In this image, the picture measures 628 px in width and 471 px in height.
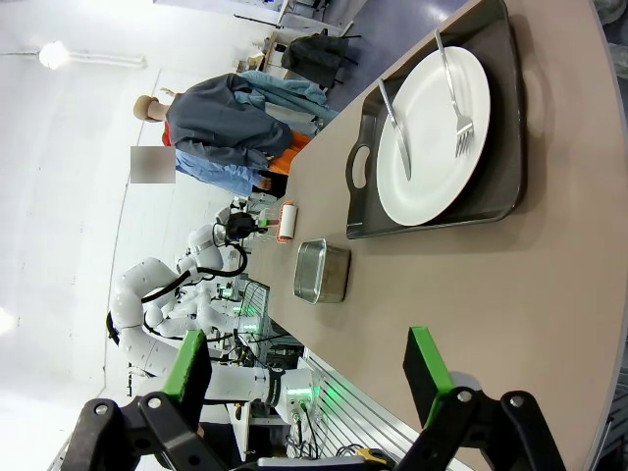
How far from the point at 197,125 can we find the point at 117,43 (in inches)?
138.92

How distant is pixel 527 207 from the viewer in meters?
0.304

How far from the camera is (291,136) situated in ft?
6.564

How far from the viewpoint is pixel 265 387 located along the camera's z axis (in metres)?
1.038

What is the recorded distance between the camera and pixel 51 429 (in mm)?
3194

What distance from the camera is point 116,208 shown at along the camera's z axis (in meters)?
4.117

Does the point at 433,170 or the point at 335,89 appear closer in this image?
the point at 433,170

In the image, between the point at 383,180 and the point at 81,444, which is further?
the point at 383,180

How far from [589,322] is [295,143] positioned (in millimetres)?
1966

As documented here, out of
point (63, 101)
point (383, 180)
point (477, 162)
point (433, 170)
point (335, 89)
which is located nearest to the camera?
point (477, 162)

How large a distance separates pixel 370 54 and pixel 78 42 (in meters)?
3.909

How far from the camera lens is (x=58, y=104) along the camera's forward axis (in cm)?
365.4

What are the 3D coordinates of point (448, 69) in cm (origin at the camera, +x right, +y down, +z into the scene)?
(17.8, -23.0, 41.5)

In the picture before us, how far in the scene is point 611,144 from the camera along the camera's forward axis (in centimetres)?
21.4

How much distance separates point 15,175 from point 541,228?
5.272 meters

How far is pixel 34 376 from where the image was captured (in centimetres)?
353.1

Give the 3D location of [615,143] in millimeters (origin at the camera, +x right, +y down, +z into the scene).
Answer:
(248, -81, 211)
